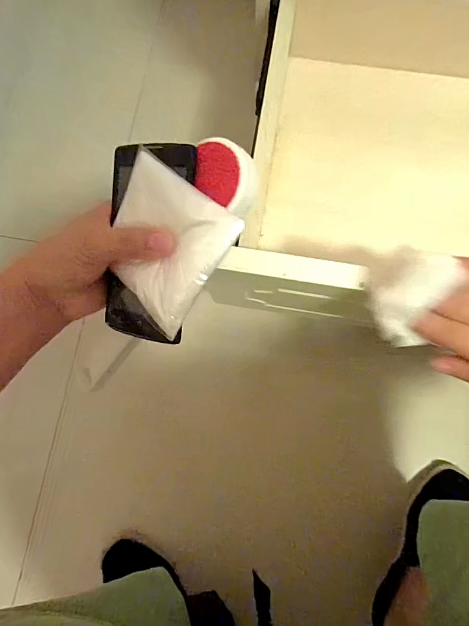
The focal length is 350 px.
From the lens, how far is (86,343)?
0.54 metres

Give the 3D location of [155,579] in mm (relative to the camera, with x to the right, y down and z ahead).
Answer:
(-92, 312, 408)

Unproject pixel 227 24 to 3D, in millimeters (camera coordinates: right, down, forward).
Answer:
(-13, -499, 603)

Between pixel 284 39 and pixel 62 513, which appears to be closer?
pixel 284 39

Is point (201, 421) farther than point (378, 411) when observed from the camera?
Yes

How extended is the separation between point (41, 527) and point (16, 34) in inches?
30.15

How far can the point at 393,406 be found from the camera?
1.826ft

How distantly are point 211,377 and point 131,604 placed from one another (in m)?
0.36

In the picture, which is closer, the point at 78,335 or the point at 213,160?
the point at 213,160

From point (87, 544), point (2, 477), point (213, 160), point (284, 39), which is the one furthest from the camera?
point (87, 544)

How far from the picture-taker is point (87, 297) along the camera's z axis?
25.3 centimetres

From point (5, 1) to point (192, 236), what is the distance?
63.2 cm

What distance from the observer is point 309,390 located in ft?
2.02

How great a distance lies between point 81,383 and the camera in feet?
1.79

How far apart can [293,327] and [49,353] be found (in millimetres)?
393

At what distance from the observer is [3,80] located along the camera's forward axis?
1.871 feet

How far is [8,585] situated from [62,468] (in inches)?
6.04

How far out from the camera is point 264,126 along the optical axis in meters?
0.32

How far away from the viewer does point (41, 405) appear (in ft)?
1.65

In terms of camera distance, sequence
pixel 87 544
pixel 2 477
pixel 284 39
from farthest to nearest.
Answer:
pixel 87 544, pixel 2 477, pixel 284 39

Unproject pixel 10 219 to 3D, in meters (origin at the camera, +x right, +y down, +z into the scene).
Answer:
(-0.414, -0.172, 0.644)

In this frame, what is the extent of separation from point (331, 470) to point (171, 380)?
12.18 inches

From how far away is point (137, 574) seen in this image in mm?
408
